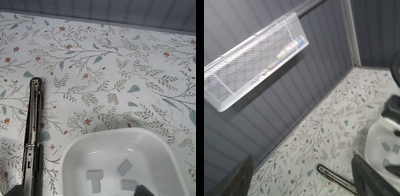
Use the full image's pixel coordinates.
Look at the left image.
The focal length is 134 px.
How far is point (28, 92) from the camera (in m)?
0.32
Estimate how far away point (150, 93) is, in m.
0.31
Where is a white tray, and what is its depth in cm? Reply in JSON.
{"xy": [103, 134], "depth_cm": 20.6}
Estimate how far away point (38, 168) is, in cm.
23.3
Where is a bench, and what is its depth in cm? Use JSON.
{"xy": [122, 72], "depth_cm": 33.3}
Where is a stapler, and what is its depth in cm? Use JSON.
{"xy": [33, 132], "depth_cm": 24.9}
